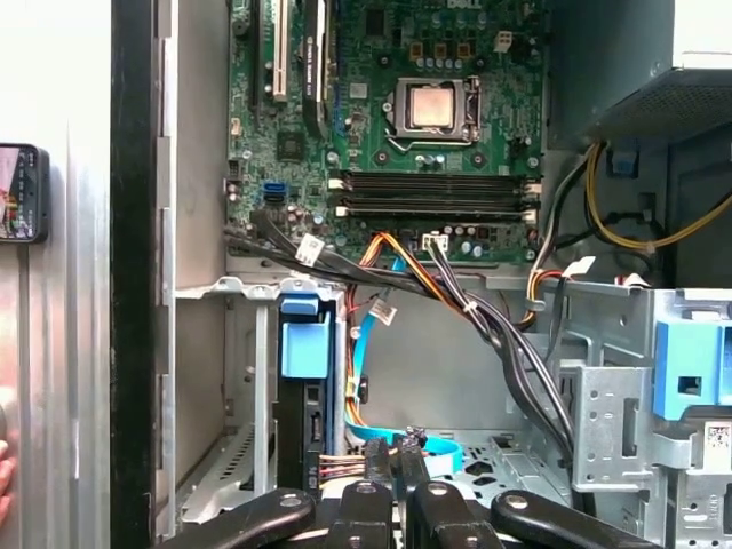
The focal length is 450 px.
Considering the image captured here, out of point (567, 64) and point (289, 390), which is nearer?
point (289, 390)

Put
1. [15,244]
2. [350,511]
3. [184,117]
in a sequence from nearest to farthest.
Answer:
[350,511] < [184,117] < [15,244]

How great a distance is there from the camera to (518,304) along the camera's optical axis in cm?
36.8

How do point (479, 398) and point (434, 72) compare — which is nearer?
point (434, 72)

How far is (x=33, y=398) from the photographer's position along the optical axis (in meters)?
0.374

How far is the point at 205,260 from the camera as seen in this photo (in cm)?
31.0

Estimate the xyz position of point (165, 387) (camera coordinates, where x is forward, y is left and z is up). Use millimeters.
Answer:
(206, 92, -49)

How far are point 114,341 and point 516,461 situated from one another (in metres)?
0.290

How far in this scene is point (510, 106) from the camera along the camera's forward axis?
352 mm

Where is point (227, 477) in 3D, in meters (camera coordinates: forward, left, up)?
(0.267, 0.083, -0.118)

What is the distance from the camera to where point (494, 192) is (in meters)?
0.347

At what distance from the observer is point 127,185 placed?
0.642 feet

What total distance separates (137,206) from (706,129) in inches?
13.96

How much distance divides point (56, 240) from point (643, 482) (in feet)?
1.433

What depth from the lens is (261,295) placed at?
8.42 inches

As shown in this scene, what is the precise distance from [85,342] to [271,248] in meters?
0.200

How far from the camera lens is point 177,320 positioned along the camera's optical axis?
26.9 centimetres

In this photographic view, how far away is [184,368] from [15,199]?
0.716ft

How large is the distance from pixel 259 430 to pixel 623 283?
24.6cm

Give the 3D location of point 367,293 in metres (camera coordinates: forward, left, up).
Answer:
(0.318, -0.001, -0.010)

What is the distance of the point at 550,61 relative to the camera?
1.152ft

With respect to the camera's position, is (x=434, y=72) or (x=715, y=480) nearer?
(x=715, y=480)

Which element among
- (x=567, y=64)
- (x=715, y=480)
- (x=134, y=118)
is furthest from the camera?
(x=567, y=64)
